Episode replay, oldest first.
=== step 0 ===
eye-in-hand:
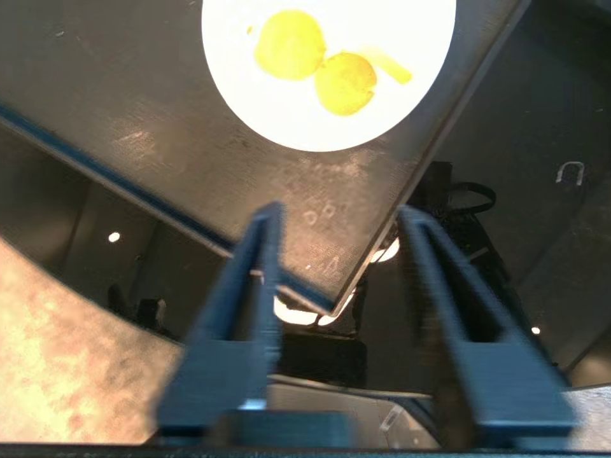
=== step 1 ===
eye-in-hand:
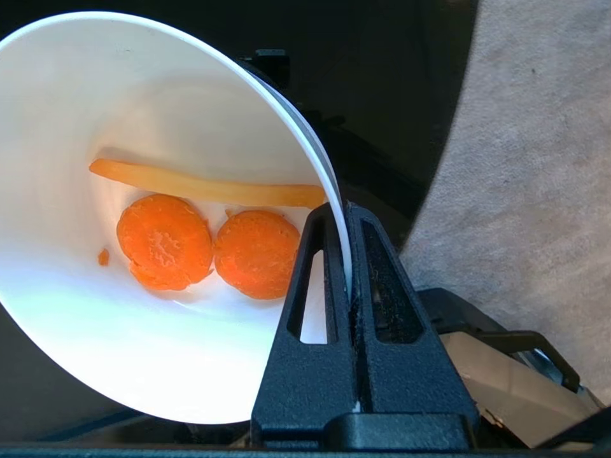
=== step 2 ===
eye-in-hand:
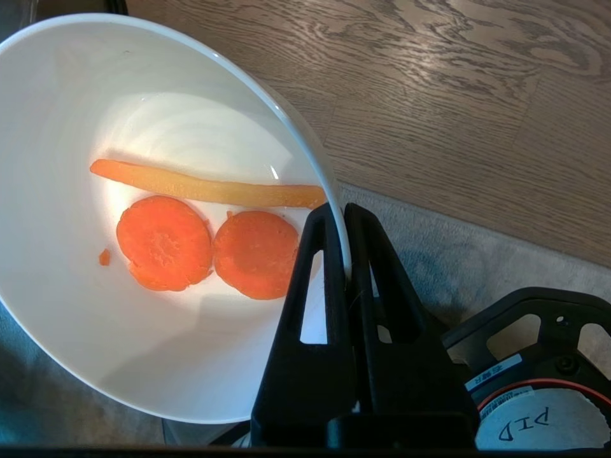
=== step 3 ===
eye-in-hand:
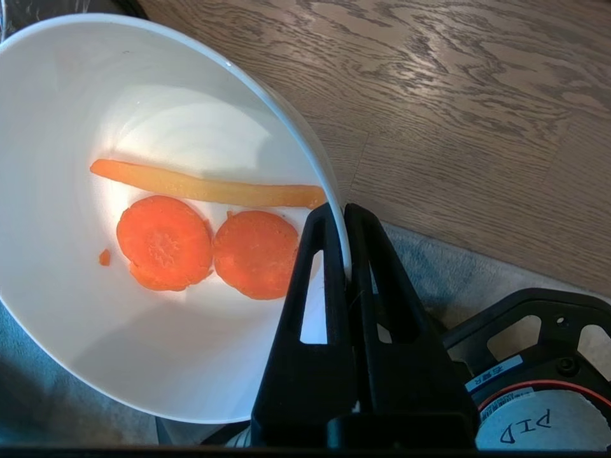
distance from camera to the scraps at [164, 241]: 5.8 inches
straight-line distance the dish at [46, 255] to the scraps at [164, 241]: 1.5 inches
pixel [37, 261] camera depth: 5.3 inches
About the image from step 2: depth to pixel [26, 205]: 5.1 inches
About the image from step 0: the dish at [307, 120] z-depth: 9.0 inches
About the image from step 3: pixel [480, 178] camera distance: 27.3 inches
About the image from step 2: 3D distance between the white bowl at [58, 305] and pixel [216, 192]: 2.6 inches
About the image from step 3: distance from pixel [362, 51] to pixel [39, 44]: 25.4 inches
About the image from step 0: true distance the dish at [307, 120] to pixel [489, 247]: 5.2 inches
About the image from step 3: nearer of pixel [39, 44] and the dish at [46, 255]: Pixel [39, 44]
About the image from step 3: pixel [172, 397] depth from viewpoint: 5.3 inches
